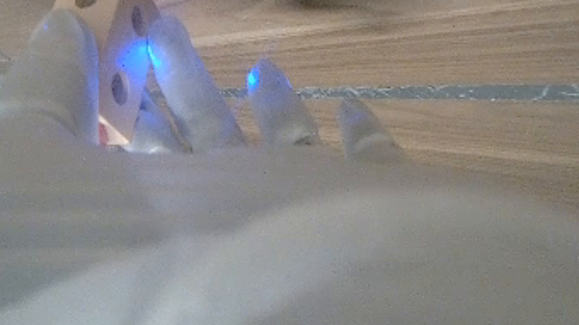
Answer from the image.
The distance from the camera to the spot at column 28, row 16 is 13 inches.
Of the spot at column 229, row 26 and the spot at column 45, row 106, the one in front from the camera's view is the spot at column 45, row 106.
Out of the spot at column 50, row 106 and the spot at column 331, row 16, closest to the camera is the spot at column 50, row 106.
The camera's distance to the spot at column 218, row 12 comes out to 10 inches.
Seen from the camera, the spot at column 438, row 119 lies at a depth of 12 inches.
